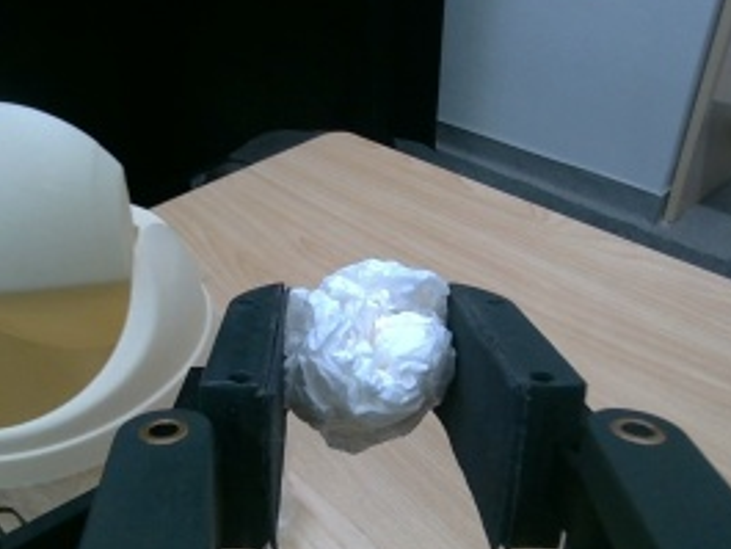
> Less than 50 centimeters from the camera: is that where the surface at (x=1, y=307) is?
yep
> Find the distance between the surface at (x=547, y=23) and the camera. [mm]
1536 millimeters
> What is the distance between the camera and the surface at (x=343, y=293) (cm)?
10 centimeters
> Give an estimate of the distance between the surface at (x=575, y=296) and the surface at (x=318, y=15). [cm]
148 centimeters
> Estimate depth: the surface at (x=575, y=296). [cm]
46 centimeters
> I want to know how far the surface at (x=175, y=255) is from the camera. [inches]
9 inches
